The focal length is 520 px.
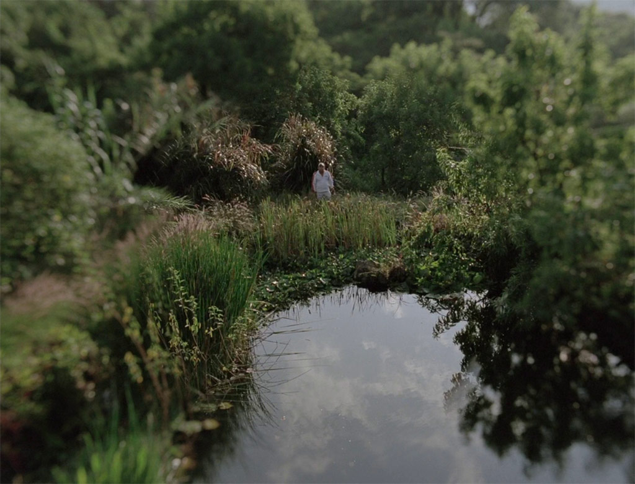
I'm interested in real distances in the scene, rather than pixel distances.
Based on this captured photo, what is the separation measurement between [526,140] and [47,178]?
3.00m

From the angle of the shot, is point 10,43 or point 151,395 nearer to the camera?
point 10,43

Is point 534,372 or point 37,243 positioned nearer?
point 37,243

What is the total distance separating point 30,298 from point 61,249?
28 cm

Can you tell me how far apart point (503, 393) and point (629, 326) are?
3.41ft

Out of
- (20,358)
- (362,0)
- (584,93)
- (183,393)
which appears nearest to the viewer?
(20,358)

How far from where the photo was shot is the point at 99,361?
2992mm

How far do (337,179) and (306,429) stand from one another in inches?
276

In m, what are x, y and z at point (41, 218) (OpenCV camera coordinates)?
(-1.38, -0.12, 2.59)

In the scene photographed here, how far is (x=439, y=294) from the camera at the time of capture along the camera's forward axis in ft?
20.1

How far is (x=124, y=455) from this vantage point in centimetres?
271

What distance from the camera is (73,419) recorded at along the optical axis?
2803 millimetres

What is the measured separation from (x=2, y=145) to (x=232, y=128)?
23.0 feet

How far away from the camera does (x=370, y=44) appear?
727cm

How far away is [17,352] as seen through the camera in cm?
250

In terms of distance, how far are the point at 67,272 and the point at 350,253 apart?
4772mm

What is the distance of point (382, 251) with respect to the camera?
23.2 feet

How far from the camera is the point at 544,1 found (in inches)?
209

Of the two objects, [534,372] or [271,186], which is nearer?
[534,372]

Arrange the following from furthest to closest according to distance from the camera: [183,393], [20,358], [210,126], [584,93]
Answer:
[210,126], [183,393], [584,93], [20,358]

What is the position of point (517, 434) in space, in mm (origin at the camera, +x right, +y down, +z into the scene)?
(1374, 1321, 3578)

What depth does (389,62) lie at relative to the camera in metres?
7.87

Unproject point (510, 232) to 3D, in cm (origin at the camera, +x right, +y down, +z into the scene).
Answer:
(177, -9, 478)
